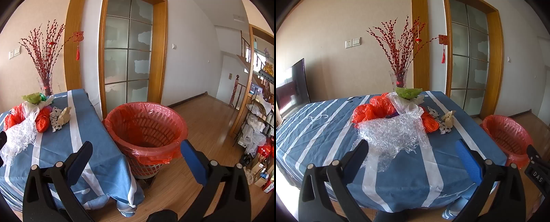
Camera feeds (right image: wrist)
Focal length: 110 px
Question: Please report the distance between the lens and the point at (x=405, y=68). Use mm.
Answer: approx. 659 mm

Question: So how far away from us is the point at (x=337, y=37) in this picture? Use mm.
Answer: approx. 667 mm

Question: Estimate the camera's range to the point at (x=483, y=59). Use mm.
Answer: approx. 1257 mm

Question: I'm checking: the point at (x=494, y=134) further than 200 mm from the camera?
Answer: yes

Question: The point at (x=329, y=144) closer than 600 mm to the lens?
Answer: yes

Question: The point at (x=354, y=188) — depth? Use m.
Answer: approx. 0.143 m

